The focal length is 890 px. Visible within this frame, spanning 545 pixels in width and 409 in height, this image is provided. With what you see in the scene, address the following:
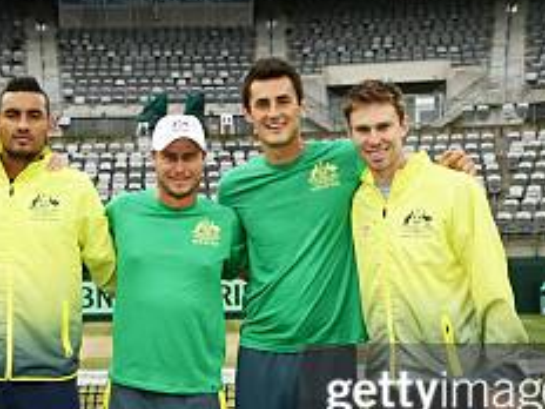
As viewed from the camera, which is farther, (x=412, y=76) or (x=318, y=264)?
(x=412, y=76)

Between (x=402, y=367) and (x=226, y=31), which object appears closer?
(x=402, y=367)

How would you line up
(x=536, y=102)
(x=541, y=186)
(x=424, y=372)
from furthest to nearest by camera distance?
(x=536, y=102) > (x=541, y=186) > (x=424, y=372)

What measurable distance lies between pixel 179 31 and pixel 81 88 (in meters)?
5.97

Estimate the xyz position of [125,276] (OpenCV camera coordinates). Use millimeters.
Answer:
(-708, 344, 4243)

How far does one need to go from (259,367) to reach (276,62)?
1.46m

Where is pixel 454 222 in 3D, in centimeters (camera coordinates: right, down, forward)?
(81, 8, 417)

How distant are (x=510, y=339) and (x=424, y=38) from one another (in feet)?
133

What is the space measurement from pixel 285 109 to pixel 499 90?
38279 millimetres

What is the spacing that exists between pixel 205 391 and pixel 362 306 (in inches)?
33.5

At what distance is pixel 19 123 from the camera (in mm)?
4266

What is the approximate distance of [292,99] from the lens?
14.6 feet

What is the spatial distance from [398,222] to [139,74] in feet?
127

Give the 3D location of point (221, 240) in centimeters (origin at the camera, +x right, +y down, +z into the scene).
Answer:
(-25, 18, 433)

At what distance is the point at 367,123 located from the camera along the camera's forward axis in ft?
14.0

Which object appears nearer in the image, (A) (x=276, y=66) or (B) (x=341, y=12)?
(A) (x=276, y=66)

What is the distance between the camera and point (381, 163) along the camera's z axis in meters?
4.29

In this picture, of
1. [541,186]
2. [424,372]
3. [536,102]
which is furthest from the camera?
[536,102]

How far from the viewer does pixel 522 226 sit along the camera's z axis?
104ft

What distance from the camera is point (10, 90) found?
4.31m

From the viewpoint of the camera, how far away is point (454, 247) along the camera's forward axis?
419 centimetres

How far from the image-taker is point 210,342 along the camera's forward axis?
4.20m

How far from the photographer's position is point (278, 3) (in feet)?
150
